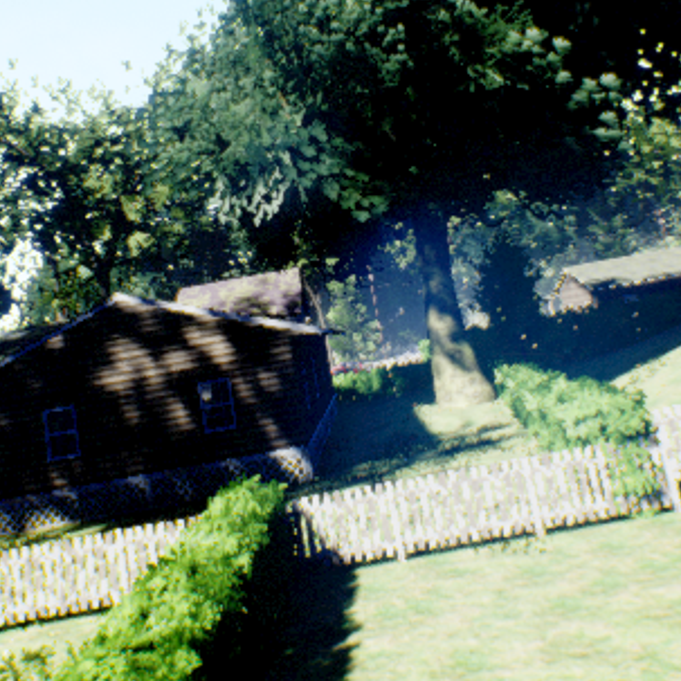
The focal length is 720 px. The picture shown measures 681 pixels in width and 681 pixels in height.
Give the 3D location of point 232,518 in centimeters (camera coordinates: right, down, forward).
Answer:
(-169, 265, 1191)

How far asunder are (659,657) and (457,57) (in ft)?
55.3

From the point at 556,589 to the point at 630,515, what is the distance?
3293 millimetres

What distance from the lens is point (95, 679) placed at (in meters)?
6.89

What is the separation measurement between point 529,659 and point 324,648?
113 inches

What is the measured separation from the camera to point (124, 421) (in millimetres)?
23446

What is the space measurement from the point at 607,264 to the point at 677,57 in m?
33.3

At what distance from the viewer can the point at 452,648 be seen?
9.97m

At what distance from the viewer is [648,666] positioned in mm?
8627

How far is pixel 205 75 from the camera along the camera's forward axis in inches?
1161

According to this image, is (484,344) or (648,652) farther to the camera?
(484,344)

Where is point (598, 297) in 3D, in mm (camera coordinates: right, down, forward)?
(20296, -3763, 56820)

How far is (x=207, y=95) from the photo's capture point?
2752 centimetres

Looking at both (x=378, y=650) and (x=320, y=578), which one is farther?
(x=320, y=578)

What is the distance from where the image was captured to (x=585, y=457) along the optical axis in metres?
13.7

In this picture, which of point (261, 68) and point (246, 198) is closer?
point (261, 68)

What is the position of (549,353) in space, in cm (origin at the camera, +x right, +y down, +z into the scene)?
(1354, 48, 4751)

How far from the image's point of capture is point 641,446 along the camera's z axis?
13.6 m

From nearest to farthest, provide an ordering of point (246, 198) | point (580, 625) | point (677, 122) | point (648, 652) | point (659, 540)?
point (648, 652) → point (580, 625) → point (659, 540) → point (246, 198) → point (677, 122)

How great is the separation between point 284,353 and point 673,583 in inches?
567

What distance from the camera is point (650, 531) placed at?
12.9 m

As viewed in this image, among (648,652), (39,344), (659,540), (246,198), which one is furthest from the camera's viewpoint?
(246,198)

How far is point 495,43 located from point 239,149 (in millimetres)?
10894
